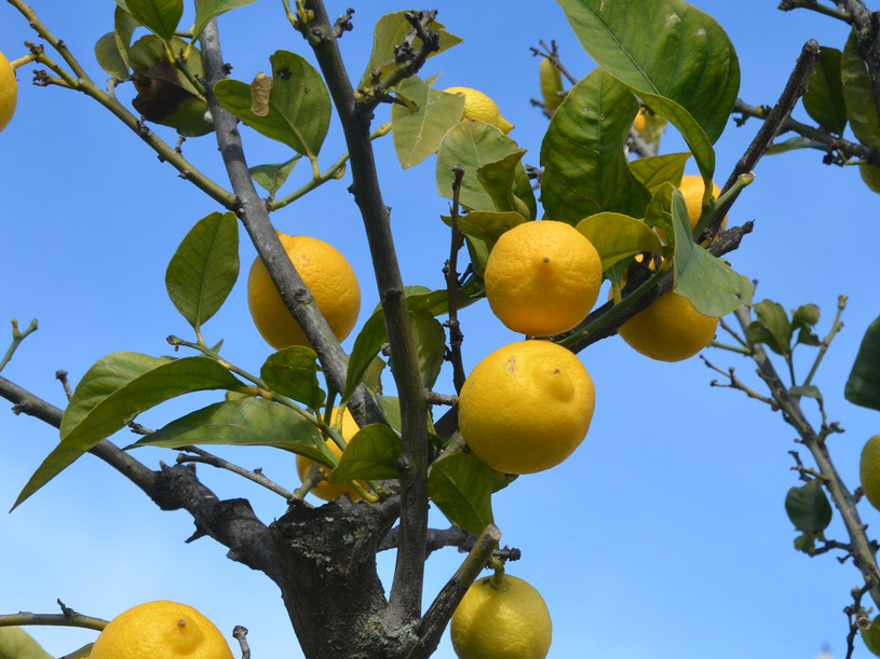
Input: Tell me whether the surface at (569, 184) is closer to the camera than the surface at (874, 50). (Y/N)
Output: Y.
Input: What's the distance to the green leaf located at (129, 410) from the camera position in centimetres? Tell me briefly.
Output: Depth: 81.8 centimeters.
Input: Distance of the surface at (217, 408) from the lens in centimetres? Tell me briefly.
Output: Maybe 86.8 centimeters.
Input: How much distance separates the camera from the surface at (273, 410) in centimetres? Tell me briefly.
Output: 88.2 centimeters, roughly.
